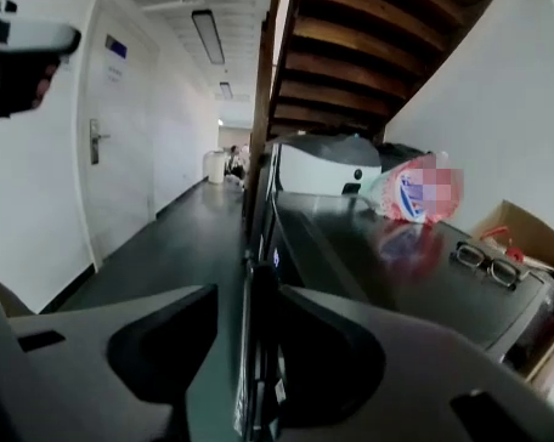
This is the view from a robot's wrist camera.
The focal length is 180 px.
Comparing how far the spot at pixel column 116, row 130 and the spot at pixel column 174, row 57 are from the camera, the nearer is the spot at pixel column 116, row 130.
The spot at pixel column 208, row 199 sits 314 cm from the camera.
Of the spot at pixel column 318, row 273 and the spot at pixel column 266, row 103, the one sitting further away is the spot at pixel column 266, row 103.
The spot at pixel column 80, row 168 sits 78 cm from the camera.
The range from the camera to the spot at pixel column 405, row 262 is 28 cm.
